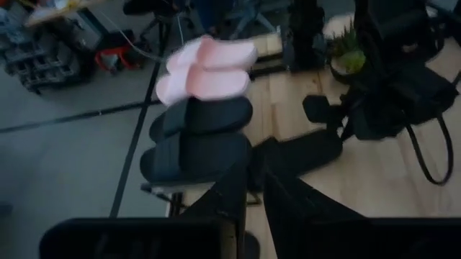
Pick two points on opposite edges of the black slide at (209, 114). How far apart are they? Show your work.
True size ~ 21.8 cm
Edge pixels: (152, 123), (252, 109)
Apparent size = sqrt((252 - 152)**2 + (123 - 109)**2) = 101 px
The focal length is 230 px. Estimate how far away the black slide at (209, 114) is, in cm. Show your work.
Depth = focal length * true size / apparent size = 230 * 21.8 / 101 = 49.6 cm
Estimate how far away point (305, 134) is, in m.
0.597
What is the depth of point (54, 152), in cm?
232.0
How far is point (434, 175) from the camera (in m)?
0.460
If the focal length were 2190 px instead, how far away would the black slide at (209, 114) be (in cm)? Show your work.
Depth = focal length * true size / apparent size = 2190 * 21.8 / 101 = 472.7 cm
